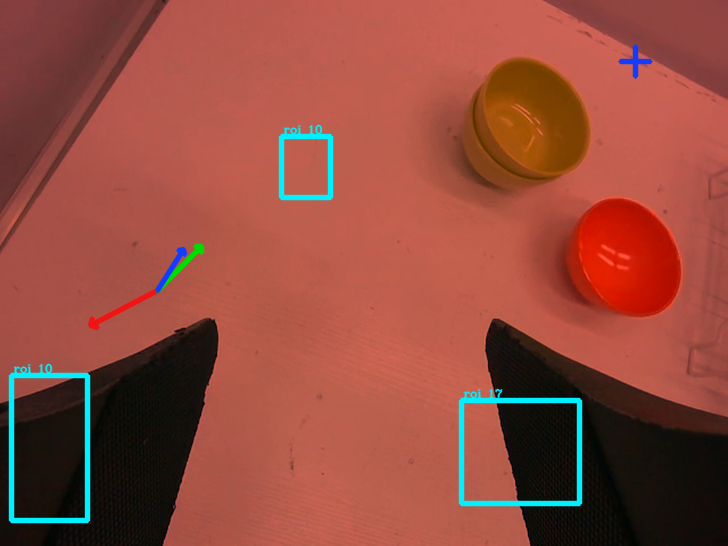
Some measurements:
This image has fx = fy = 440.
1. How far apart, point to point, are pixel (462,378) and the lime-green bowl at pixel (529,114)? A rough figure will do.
roughly 0.27 metres
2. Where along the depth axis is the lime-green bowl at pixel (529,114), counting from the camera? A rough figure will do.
roughly 0.44 metres
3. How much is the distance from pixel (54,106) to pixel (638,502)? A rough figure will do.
roughly 0.49 metres
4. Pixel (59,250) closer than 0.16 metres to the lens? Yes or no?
no
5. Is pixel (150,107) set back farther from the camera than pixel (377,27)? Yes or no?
no
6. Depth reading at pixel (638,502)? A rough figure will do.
roughly 0.07 metres
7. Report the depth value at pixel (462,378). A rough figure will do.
roughly 0.39 metres
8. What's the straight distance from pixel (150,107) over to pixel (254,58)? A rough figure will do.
roughly 0.11 metres
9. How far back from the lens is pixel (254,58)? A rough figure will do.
roughly 0.42 metres
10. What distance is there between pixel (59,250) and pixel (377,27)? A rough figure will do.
roughly 0.37 metres
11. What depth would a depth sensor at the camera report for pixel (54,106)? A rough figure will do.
roughly 0.38 metres
